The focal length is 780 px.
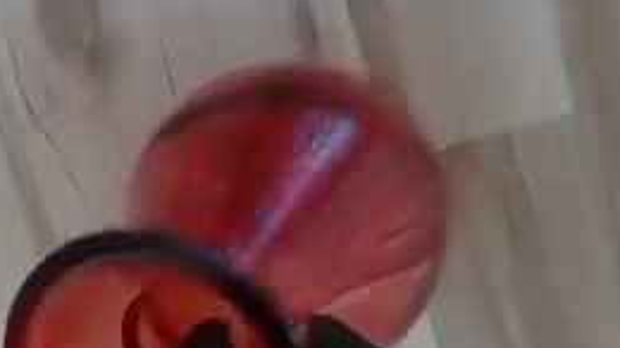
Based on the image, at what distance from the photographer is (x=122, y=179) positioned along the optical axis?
0.642 feet

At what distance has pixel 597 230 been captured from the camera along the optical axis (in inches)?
7.74

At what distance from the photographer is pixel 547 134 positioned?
0.635 feet

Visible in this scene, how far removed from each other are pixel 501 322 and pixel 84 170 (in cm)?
11.3

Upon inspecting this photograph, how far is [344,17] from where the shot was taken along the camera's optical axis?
0.623 feet

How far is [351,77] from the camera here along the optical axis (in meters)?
0.191

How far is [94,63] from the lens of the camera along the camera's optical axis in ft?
0.629

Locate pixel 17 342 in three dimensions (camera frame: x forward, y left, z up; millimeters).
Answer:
(95, 38, -22)

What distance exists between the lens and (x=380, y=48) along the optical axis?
0.191 m

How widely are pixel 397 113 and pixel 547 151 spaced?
3.6 centimetres

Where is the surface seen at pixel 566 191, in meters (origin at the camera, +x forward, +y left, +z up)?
(0.195, -0.060, -0.005)

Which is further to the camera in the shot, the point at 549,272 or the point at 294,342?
the point at 549,272

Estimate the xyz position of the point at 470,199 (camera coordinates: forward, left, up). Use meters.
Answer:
(0.196, -0.038, -0.006)

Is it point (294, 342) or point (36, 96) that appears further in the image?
point (36, 96)

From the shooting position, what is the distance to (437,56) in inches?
7.52

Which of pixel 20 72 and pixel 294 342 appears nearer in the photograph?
pixel 294 342

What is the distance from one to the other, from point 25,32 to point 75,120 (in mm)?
26

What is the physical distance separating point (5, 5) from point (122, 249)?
0.122 meters

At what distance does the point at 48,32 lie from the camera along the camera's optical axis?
19.1cm

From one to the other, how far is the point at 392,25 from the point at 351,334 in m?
0.108
